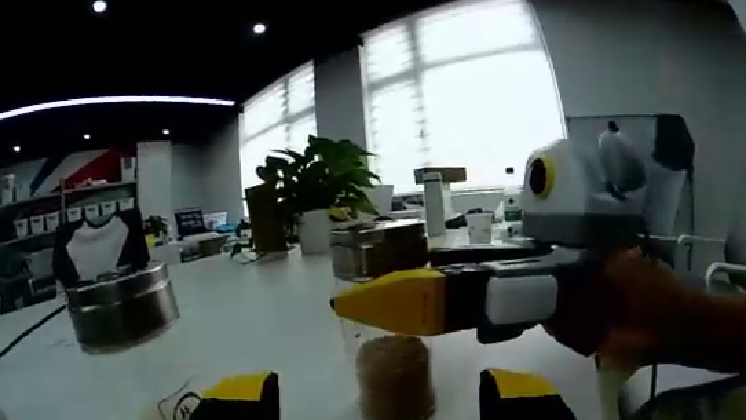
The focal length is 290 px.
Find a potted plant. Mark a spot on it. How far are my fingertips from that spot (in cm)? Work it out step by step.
Where the fingertips would meet: pixel (376, 359), depth ≈ 12.4 cm
Potted plant: pixel (322, 179), depth ≈ 82.9 cm
Forward = object depth − fingertip depth = 82.9 − 12.4 = 70.5 cm
Right of the fingertips ≈ -17.4 cm
Down from the fingertips ≈ -25.1 cm
Total distance = √(forward² + right² + down²) = √(70.5² + (-17.4)² + (-25.1)²) = 76.8 cm
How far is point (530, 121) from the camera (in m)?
1.791
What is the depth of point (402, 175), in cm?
246.7
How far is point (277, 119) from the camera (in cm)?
322.8
